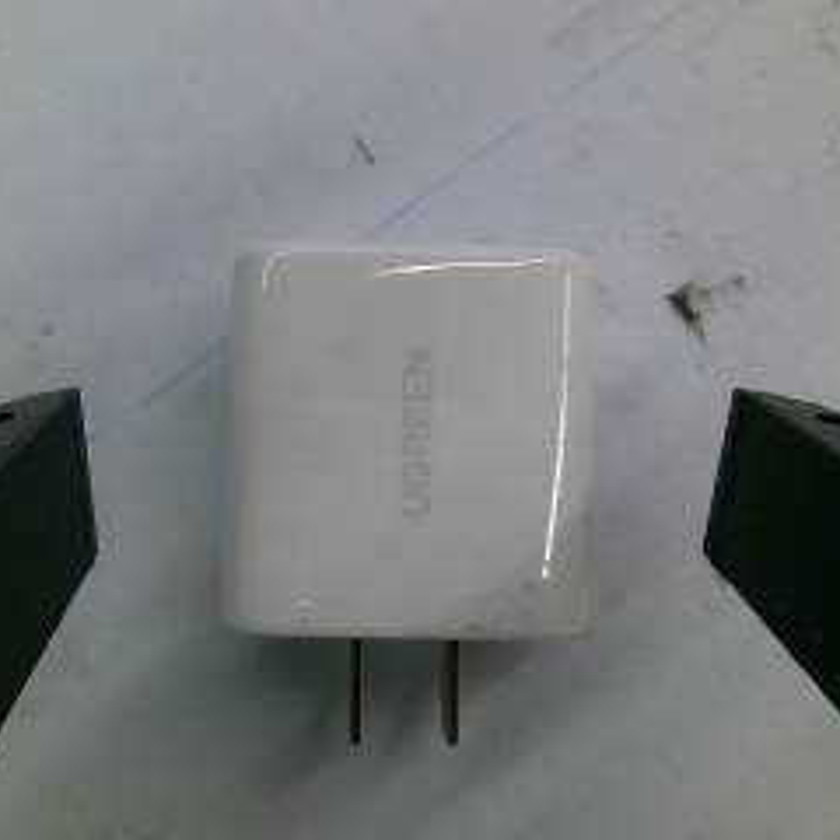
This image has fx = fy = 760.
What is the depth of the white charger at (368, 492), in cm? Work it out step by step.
Actual span ≈ 4.4 cm
Opposite edges: (230, 490), (587, 497)
Apparent span = sqrt((587 - 230)^2 + (497 - 490)^2) = 357 px
Depth = focal length * actual span / apparent span = 760 * 4.4 / 357 = 9.4 cm
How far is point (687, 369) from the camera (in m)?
0.122
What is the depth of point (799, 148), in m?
0.127
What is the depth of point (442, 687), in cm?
11.4
